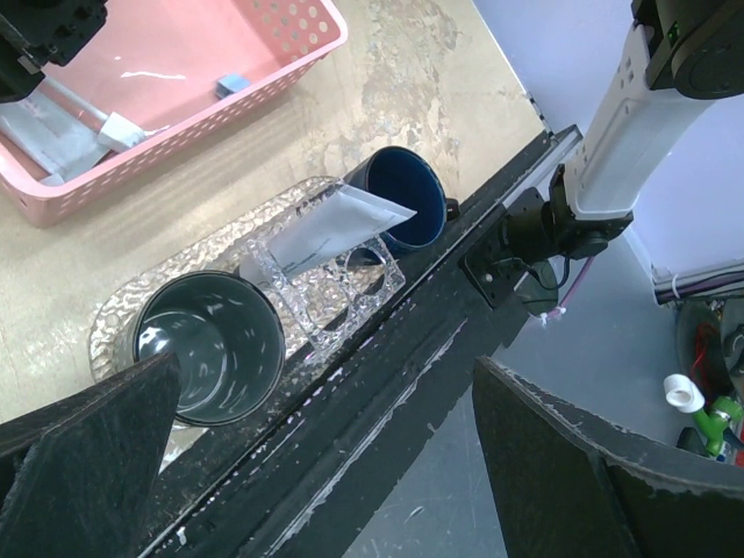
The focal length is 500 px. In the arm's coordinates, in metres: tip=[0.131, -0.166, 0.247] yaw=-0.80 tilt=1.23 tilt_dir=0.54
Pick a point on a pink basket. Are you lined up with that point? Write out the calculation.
Pink basket: pixel (258, 40)
Spot straight below the gripper: (142, 410)
Gap right in the picture ≈ 0.058 m
Gap up in the picture ≈ 0.344 m
Picture right, in the arm's axes = (cos(yaw), sin(yaw)) = (cos(-0.80), sin(-0.80)) = (0.697, -0.717)
Picture up, in the arm's axes = (-sin(yaw), cos(yaw)) = (0.717, 0.697)
Move = gap right × picture right + gap up × picture up = 0.058 × (0.697, -0.717) + 0.344 × (0.717, 0.697) = (0.287, 0.198) m
Goal = tip + move = (0.131, -0.166) + (0.287, 0.198) = (0.418, 0.032) m
Distance to move = √(0.287² + 0.198²) = 0.349 m
Lined up (within 0.02 m)? 0.349 ≥ 0.02, so no
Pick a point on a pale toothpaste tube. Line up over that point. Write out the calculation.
Pale toothpaste tube: pixel (355, 215)
Spot straight below the gripper: (142, 410)
Gap right in the picture ≈ 0.065 m
Gap up in the picture ≈ 0.100 m
Picture right, in the arm's axes = (cos(yaw), sin(yaw)) = (cos(-0.80), sin(-0.80)) = (0.697, -0.717)
Picture up, in the arm's axes = (-sin(yaw), cos(yaw)) = (0.717, 0.697)
Move = gap right × picture right + gap up × picture up = 0.065 × (0.697, -0.717) + 0.100 × (0.717, 0.697) = (0.117, 0.023) m
Goal = tip + move = (0.131, -0.166) + (0.117, 0.023) = (0.248, -0.143) m
Distance to move = √(0.117² + 0.023²) = 0.119 m
Lined up before the move (within 0.02 m)? 0.119 ≥ 0.02, so no
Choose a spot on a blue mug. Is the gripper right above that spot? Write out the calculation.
Blue mug: pixel (395, 174)
Spot straight below the gripper: (142, 410)
Gap right in the picture ≈ 0.174 m
Gap up in the picture ≈ 0.208 m
Picture right, in the arm's axes = (cos(yaw), sin(yaw)) = (cos(-0.80), sin(-0.80)) = (0.697, -0.717)
Picture up, in the arm's axes = (-sin(yaw), cos(yaw)) = (0.717, 0.697)
Move = gap right × picture right + gap up × picture up = 0.174 × (0.697, -0.717) + 0.208 × (0.717, 0.697) = (0.270, 0.020) m
Goal = tip + move = (0.131, -0.166) + (0.270, 0.020) = (0.401, -0.146) m
Distance to move = √(0.270² + 0.020²) = 0.271 m
Lined up (within 0.02 m)? 0.271 ≥ 0.02, so no
